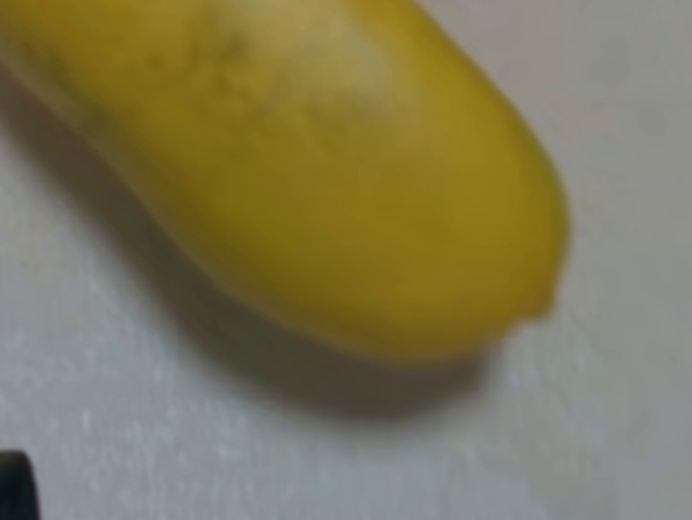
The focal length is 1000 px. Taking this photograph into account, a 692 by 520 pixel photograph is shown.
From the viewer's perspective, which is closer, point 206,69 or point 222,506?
point 206,69

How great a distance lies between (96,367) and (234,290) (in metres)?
0.049

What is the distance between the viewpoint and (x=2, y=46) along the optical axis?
17.1 cm

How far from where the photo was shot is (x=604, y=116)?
0.222 m

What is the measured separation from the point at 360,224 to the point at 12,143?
86 mm

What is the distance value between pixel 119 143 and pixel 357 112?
4.1 centimetres

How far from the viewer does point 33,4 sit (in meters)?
0.162

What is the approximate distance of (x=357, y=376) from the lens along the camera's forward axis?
21.4cm

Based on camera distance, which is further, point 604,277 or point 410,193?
point 604,277

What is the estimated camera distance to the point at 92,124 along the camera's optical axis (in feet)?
0.551

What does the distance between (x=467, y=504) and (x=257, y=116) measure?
105mm

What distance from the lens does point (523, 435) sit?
21.9 cm

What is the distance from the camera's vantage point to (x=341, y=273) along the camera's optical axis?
16.0cm

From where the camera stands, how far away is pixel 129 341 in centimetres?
20.8

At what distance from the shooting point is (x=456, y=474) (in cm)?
21.6

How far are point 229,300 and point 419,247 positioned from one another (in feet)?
0.210

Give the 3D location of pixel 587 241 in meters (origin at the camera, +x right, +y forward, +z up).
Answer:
(0.054, 0.221, 0.004)

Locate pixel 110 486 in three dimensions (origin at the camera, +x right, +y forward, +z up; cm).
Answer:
(-4.8, 20.7, -4.6)

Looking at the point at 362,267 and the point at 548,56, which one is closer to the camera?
the point at 362,267

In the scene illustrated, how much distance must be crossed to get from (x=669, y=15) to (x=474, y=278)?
100 mm

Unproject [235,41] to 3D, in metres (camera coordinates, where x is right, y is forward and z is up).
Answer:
(-0.017, 0.154, 0.033)
